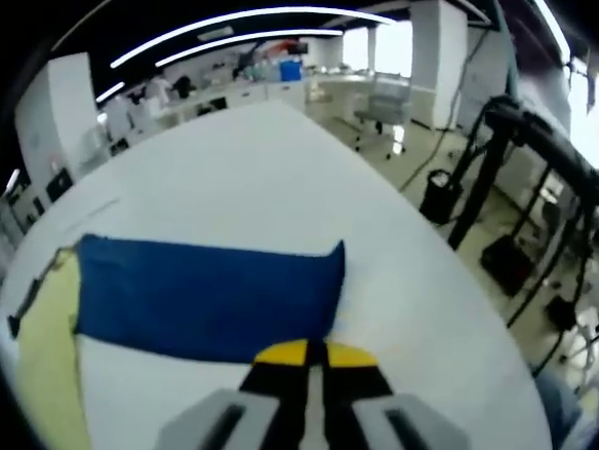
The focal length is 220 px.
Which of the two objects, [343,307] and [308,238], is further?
[308,238]

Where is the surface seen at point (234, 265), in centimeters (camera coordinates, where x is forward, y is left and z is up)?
(15.0, 4.8, -2.9)

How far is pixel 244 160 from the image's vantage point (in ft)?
0.955

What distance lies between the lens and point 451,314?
0.341 ft

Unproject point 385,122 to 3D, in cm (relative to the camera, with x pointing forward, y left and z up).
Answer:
(185.2, -82.9, 103.0)

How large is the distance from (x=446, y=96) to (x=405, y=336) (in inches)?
163.08

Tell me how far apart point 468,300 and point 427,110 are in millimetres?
3639

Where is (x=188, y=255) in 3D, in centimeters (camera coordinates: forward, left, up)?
(16.2, 9.3, -2.4)

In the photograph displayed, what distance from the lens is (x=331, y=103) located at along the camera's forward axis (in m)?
3.454

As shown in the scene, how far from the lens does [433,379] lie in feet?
0.259

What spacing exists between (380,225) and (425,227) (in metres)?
0.040

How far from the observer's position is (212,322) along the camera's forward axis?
119mm

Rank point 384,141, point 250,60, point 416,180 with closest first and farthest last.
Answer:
point 416,180
point 384,141
point 250,60

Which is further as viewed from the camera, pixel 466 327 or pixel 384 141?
pixel 384 141

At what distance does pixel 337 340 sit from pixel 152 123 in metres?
2.516

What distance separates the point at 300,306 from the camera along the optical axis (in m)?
0.124

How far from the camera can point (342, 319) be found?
0.115 m

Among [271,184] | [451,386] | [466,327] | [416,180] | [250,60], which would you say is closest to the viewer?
[451,386]

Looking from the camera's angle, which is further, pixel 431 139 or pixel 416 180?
pixel 431 139

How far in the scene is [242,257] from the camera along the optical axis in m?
0.154

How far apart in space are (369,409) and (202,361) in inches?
4.02

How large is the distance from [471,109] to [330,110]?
8.686 ft

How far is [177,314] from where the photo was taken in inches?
4.84
